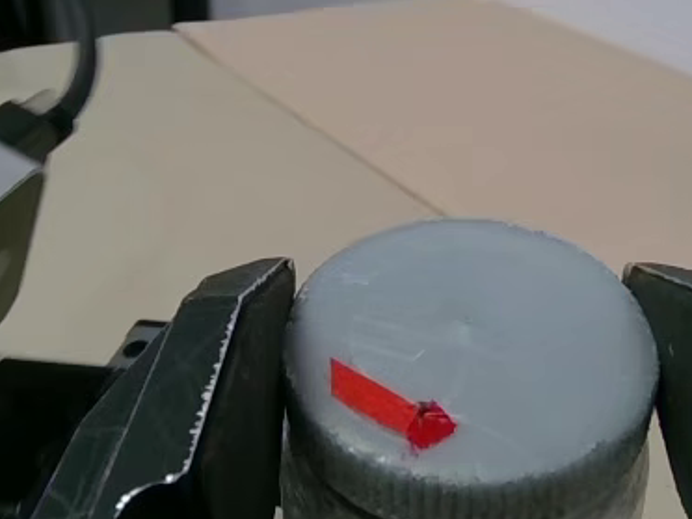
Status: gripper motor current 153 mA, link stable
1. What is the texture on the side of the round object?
Its side has fine vertical ridges running around it.
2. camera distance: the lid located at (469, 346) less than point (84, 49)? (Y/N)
Y
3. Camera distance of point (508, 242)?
0.104 m
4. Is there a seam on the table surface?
Yes, a dark seam runs diagonally across the table surface.
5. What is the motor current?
The gripper motor current is 153 mA.
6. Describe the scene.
A round grey cap with a red mark on top sits between two dark, scuffed gripper fingers. Behind it is a pale beige tabletop, with a dark cable at the upper left.
